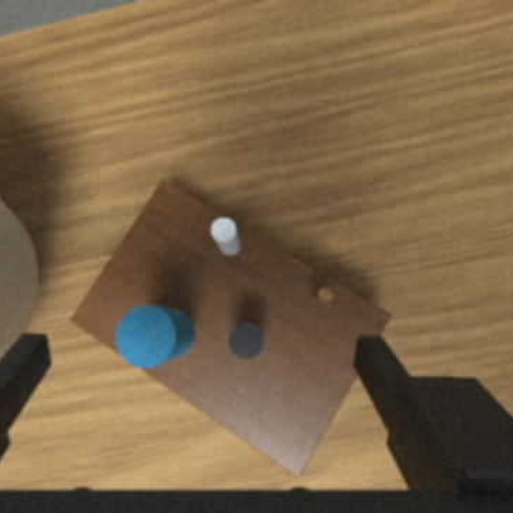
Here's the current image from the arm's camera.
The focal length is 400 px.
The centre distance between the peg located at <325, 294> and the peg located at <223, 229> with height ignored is 4.9 centimetres.
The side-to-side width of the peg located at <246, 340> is 1.5 centimetres.
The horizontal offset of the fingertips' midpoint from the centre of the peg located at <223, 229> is 4.5 centimetres.
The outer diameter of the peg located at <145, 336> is 2.3 centimetres.
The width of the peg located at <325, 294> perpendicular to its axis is 0.6 centimetres.
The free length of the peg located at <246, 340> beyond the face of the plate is 2.2 centimetres.
